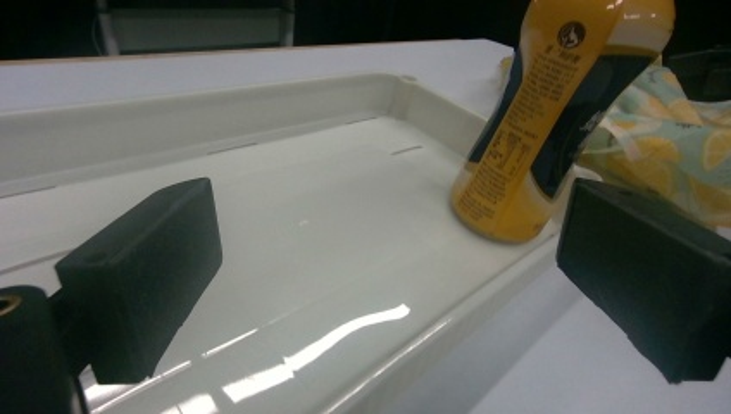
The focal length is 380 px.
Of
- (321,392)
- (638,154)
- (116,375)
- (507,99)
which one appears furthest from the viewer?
(638,154)

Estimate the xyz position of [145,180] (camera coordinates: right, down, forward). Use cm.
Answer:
(-12.7, -1.6, 21.5)

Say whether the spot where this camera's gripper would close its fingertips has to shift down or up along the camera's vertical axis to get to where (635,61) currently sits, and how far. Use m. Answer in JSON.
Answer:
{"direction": "up", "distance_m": 0.061}

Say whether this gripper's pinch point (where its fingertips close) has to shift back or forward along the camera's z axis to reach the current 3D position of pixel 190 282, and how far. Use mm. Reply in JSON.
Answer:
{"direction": "back", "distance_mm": 29}

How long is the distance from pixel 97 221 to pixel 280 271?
0.10 meters

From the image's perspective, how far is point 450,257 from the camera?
21.0 cm

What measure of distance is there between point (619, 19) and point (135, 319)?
0.20 m

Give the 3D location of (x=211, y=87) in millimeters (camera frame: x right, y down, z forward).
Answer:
(-136, -106, 329)

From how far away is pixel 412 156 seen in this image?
293mm

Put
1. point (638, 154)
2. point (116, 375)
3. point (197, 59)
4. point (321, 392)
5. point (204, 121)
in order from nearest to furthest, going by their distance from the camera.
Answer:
1. point (116, 375)
2. point (321, 392)
3. point (204, 121)
4. point (638, 154)
5. point (197, 59)

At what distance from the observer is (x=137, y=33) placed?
1.49 m

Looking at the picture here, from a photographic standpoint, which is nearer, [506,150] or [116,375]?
[116,375]

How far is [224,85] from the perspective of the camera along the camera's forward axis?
33.7cm

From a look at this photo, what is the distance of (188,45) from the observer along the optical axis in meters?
1.66

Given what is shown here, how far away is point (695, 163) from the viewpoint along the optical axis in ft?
0.86

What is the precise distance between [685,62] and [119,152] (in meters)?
0.55

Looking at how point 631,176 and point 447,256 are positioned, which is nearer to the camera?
point 447,256

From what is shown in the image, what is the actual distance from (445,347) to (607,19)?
15.4 cm

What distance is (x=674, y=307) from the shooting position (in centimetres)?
6.7

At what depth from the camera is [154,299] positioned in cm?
6.7

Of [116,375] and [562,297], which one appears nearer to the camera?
[116,375]

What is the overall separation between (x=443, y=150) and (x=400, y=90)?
67mm

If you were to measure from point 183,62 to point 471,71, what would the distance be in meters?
0.36

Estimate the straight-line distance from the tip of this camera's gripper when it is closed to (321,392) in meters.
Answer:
0.08

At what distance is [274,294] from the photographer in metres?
0.17

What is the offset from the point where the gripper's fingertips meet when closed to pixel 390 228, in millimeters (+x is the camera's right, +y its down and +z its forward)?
(10, 17, 113)

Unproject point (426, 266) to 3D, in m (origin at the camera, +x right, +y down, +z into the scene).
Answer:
(0.033, 0.032, 0.201)
